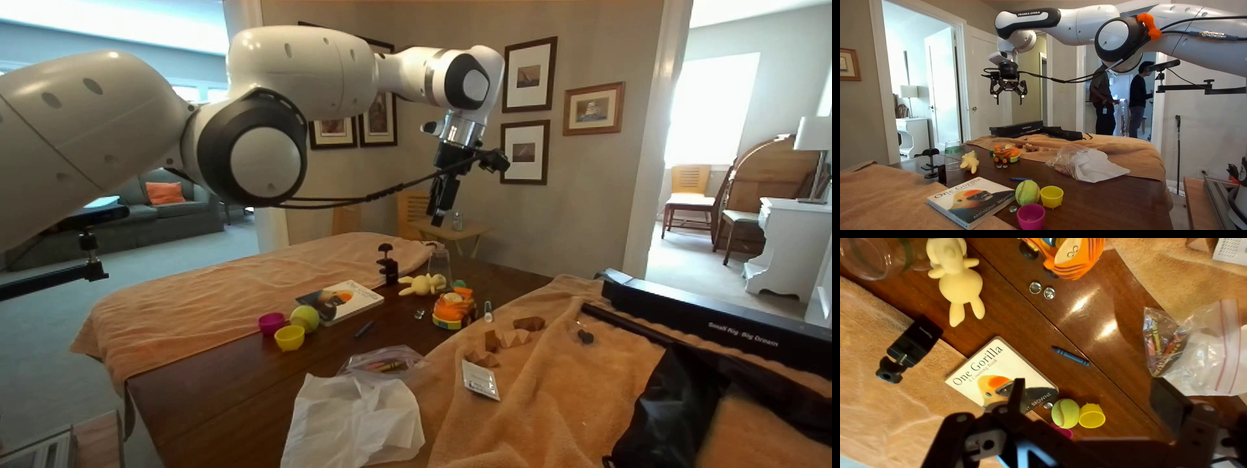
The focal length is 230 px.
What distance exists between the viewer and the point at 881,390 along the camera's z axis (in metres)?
0.512

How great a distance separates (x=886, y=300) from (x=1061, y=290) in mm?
296

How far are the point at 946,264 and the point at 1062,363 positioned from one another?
263 millimetres

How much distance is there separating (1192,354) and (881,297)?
1.766 ft

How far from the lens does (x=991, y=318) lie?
0.409m

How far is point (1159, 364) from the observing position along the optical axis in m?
0.442

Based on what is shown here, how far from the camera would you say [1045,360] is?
0.458 meters

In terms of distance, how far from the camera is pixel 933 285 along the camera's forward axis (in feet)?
1.240

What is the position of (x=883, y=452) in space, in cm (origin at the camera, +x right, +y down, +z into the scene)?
(-45.5, 27.3, 65.4)

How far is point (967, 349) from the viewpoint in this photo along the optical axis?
0.450 metres

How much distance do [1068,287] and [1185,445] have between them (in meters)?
0.322

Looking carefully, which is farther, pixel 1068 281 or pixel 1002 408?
pixel 1068 281

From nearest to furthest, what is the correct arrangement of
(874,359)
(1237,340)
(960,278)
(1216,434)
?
(1216,434) < (960,278) < (1237,340) < (874,359)

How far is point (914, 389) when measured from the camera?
19.99 inches

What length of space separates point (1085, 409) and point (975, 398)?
0.789 feet

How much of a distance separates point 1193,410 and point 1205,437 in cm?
3.3

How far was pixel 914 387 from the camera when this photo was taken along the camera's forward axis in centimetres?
50.5

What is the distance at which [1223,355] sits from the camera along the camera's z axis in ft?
1.235

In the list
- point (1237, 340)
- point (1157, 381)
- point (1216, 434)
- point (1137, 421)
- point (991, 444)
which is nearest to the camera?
point (1216, 434)

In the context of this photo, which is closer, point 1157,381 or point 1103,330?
point 1157,381

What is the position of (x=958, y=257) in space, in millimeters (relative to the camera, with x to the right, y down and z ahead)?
(-111, -125, 300)

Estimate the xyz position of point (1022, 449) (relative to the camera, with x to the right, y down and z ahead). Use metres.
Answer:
(-0.009, 0.038, 0.094)

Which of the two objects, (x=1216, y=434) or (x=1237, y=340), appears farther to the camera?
(x=1237, y=340)
